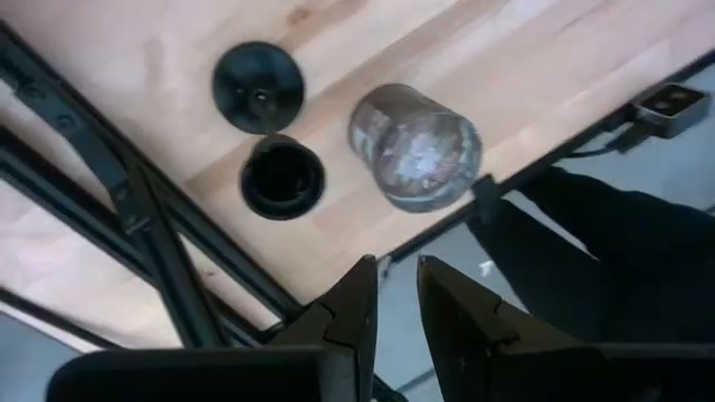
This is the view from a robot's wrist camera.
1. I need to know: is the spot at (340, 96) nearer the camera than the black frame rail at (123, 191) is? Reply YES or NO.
NO.
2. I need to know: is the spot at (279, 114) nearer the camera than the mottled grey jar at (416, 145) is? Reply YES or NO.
NO.
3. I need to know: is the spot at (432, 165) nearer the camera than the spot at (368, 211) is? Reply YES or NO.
YES.
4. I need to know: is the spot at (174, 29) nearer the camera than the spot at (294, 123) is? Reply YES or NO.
YES.
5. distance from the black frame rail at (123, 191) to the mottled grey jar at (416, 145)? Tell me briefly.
Best guess: 210 millimeters.
